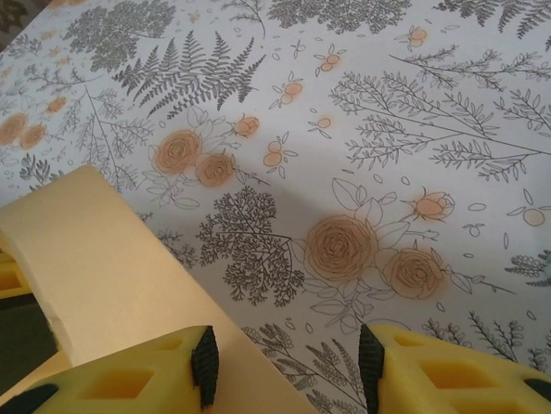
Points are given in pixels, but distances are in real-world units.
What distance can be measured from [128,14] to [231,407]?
1.385 ft

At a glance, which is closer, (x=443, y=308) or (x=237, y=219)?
(x=443, y=308)

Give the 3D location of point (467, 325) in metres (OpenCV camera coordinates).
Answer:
(0.090, 0.055, 0.166)

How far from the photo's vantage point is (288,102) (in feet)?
0.862

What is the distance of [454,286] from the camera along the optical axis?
0.175 m

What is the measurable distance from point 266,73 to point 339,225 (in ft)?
0.471

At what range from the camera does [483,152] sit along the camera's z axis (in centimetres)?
19.9

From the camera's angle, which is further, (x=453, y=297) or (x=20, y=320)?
(x=453, y=297)

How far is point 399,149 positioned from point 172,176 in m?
0.159

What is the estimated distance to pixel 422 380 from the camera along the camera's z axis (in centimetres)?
6.3

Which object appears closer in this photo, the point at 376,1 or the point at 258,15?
the point at 376,1

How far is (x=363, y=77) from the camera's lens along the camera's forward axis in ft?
0.822

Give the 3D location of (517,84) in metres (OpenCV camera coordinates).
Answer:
(0.144, -0.073, 0.210)

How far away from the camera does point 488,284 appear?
0.170 m

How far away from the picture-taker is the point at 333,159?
0.229m

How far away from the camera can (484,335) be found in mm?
162

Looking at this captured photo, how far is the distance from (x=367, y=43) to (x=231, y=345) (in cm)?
23.6

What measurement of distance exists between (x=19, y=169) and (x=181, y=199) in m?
0.187

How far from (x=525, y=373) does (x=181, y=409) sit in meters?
0.062

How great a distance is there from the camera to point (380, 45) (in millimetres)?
258

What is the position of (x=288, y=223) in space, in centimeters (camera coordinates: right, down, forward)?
(0.8, 1.0, 22.0)

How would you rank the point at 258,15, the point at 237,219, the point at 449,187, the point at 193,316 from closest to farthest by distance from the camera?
the point at 193,316
the point at 449,187
the point at 237,219
the point at 258,15

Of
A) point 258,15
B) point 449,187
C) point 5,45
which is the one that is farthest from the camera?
point 5,45
